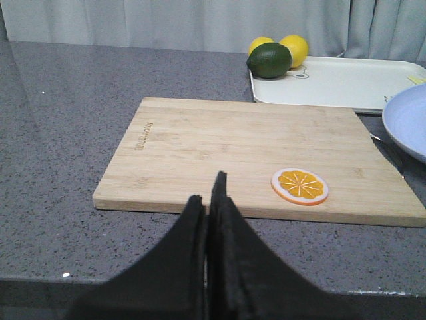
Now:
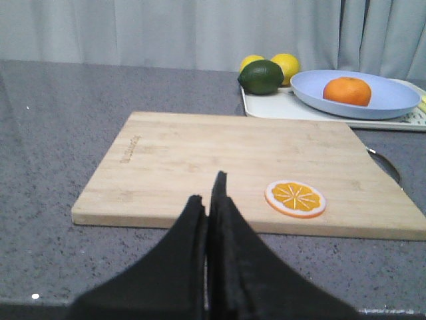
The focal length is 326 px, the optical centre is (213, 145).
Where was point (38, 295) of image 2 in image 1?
[68, 274]
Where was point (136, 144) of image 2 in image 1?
[149, 131]
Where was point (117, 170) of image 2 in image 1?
[132, 157]
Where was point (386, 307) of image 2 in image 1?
[380, 289]
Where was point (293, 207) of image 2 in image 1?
[298, 195]
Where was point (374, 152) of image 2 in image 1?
[378, 139]
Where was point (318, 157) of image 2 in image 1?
[323, 145]
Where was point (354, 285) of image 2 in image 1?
[351, 267]
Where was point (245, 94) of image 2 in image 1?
[254, 78]
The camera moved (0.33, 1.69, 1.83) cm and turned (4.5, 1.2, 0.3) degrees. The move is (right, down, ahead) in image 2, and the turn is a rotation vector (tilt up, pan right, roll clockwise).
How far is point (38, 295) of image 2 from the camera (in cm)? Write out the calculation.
In image 1: (68, 274)
Lens distortion: small
Corrected for the turn = (68, 274) rotated by (-4.5, -1.2, -0.3) degrees = (55, 307)
Parallax in x = 55 - 38 = 17 px
Pixels from centre = 55 - 213 = -158 px
Depth = (focal length · move right - pixels from centre · move ahead) / parallax = (326 · 0.33 - (-158) · 1.83) / 17 = (107.58 - (-289.14)) / 17 = 396.72 / 17 = 23.3 cm
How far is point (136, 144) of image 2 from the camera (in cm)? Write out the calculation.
In image 1: (149, 131)
Lens distortion: small
Corrected for the turn = (149, 131) rotated by (-4.5, -1.2, -0.3) degrees = (142, 157)
Parallax in y = 157 - 144 = 13 px
Pixels from centre = 157 - 145 = 12 px
Depth = (focal length · move down - pixels from centre · move ahead) / parallax = (326 · 1.69 - 12 · 1.83) / 13 = (550.94 - 21.96) / 13 = 528.98 / 13 = 40.7 cm
